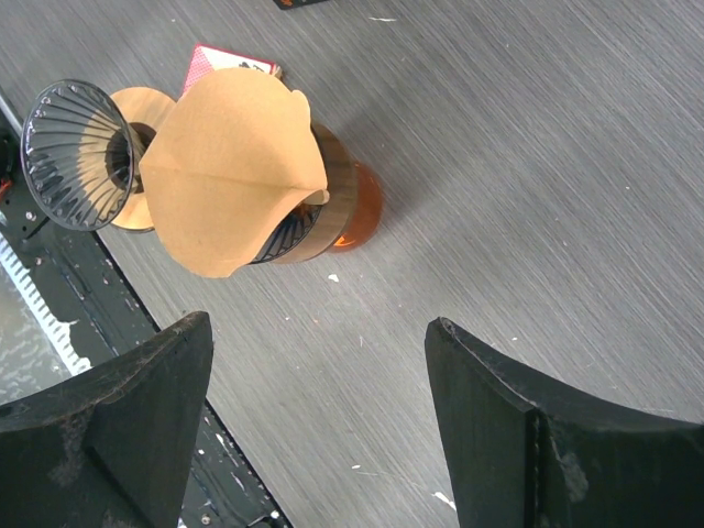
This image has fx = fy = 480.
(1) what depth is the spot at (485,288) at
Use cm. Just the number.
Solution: 43
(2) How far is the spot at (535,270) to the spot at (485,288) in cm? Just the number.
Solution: 4
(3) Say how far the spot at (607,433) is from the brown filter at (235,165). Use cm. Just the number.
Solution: 21
